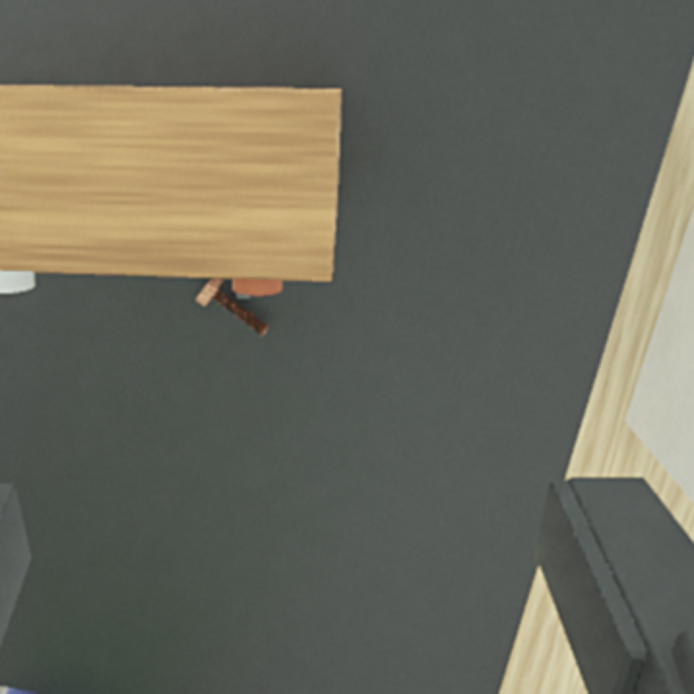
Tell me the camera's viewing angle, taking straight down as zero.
18 deg.
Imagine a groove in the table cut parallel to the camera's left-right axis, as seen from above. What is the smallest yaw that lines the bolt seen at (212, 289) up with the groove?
38 deg.
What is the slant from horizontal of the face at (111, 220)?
0 deg.
